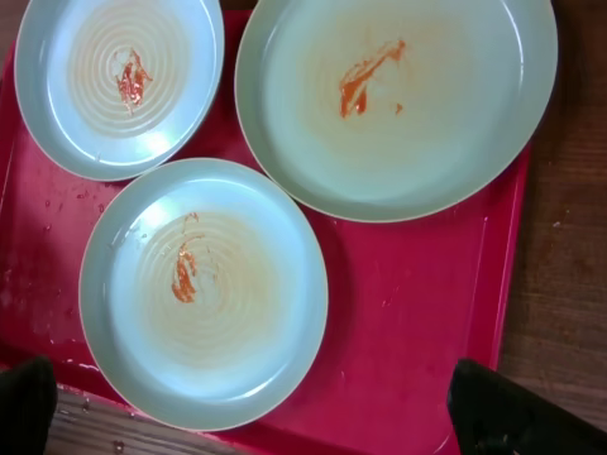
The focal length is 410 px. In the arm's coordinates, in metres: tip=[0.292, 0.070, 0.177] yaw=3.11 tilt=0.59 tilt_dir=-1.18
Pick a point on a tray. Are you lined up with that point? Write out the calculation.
Tray: pixel (420, 272)
Where the gripper would land: (324, 309)
Gap right in the picture ~ 0.059 m
Gap up in the picture ~ 0.024 m
Picture right, in the arm's axes = (cos(yaw), sin(yaw)) = (cos(3.11), sin(3.11)) = (-1.000, 0.032)
Picture up, in the arm's axes = (-sin(yaw), cos(yaw)) = (-0.032, -1.000)
Move = gap right * picture right + gap up * picture up = 0.059 * (-1.000, 0.032) + 0.024 * (-0.032, -1.000) = (-0.060, -0.022) m
Goal = tip + move = (0.292, 0.070) + (-0.060, -0.022) = (0.232, 0.048) m
Length of the move = sqrt((-0.060)**2 + (-0.022)**2) = 0.064 m
Lined up (within 0.02 m)? 0.064 >= 0.02, so no
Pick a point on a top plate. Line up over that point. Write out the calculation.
Top plate: pixel (119, 61)
Where the gripper would land: (324, 309)
Gap right in the picture ~ -0.158 m
Gap up in the picture ~ 0.188 m
Picture right, in the arm's axes = (cos(yaw), sin(yaw)) = (cos(3.11), sin(3.11)) = (-1.000, 0.032)
Picture up, in the arm's axes = (-sin(yaw), cos(yaw)) = (-0.032, -1.000)
Move = gap right * picture right + gap up * picture up = -0.158 * (-1.000, 0.032) + 0.188 * (-0.032, -1.000) = (0.152, -0.193) m
Goal = tip + move = (0.292, 0.070) + (0.152, -0.193) = (0.444, -0.123) m
Length of the move = sqrt(0.152**2 + (-0.193)**2) = 0.246 m
Already lined up (within 0.02 m)? 0.246 >= 0.02, so no
